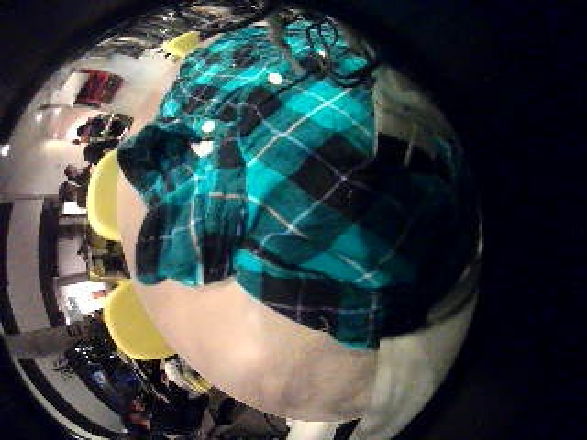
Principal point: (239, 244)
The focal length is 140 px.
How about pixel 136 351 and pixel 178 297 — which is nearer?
pixel 178 297

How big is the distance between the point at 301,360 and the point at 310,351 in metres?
0.01

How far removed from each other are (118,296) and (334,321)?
81.1 cm

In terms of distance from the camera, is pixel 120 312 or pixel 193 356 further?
pixel 120 312

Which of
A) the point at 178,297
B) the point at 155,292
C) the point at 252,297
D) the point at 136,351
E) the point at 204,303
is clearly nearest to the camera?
the point at 252,297

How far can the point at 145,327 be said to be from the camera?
563 millimetres

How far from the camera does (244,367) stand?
0.11m

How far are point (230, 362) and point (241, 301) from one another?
8.3 cm

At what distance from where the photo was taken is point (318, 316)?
6.9 cm

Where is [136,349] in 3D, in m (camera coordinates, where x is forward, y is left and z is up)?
(0.464, 0.508, -0.526)

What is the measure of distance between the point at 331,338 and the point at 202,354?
15.0 cm

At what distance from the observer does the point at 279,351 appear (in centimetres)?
9.2

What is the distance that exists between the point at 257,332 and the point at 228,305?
0.111ft

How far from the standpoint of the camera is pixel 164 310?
0.17 meters

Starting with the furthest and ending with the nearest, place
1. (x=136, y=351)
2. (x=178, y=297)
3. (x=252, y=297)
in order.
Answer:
(x=136, y=351) > (x=178, y=297) > (x=252, y=297)

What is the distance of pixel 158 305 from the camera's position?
180mm

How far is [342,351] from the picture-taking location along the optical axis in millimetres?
67

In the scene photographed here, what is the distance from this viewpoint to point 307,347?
0.08 m

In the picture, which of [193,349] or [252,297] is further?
[193,349]

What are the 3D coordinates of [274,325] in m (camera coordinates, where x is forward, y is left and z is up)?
(0.093, -0.027, -0.062)

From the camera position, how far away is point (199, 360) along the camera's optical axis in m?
0.15

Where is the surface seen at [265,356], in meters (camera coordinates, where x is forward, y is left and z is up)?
(0.098, -0.023, -0.099)

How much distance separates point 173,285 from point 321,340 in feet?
0.52
